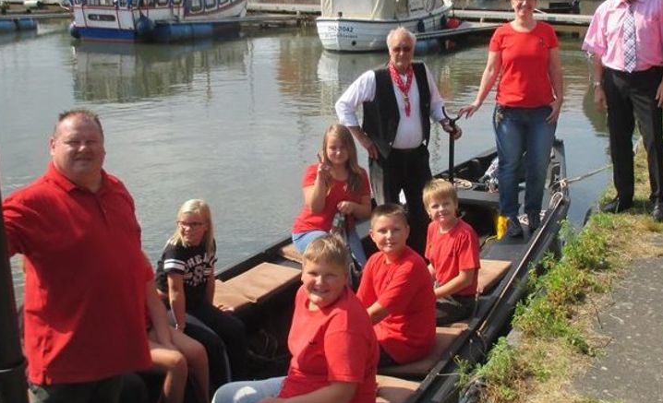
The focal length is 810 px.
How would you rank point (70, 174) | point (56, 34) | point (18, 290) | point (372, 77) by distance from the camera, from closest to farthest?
1. point (70, 174)
2. point (372, 77)
3. point (18, 290)
4. point (56, 34)

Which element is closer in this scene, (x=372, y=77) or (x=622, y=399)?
(x=622, y=399)

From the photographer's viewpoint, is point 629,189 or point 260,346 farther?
point 629,189

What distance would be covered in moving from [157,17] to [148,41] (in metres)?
1.16

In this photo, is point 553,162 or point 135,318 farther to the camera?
point 553,162

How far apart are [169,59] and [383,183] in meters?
22.6

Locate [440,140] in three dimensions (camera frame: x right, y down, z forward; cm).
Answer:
(198, -110, 1471)

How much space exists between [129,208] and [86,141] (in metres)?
0.35

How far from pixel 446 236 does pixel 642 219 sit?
2139 millimetres

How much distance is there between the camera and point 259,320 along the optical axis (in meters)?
5.39

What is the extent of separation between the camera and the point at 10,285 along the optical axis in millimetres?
2537

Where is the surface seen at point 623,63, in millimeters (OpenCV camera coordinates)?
(2111, -1000, 5829)

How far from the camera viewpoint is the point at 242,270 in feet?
19.1

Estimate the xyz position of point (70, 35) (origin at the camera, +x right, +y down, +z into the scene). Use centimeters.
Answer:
(-1014, -646, 3186)

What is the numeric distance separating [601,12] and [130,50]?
25.4 metres

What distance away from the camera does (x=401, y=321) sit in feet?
14.5

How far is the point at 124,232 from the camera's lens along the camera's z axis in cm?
312

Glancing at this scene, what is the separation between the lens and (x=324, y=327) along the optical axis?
342 cm

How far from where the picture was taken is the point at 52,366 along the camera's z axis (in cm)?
300

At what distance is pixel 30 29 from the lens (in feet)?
110

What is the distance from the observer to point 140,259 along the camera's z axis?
325 cm

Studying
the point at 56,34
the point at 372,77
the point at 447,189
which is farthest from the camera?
the point at 56,34

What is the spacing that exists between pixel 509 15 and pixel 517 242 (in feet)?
83.4
